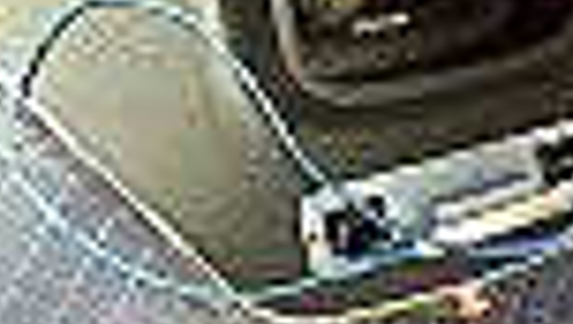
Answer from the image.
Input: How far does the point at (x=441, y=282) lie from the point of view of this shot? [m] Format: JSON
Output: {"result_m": 0.419}
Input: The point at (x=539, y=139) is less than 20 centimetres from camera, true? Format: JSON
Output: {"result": false}
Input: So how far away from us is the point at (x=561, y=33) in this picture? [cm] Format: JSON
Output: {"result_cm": 41.4}
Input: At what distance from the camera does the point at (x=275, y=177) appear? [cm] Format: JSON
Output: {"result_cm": 39.3}
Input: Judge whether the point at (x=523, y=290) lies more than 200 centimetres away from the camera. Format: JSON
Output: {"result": false}
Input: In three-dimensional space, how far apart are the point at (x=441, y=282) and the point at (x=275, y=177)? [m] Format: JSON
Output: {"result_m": 0.125}
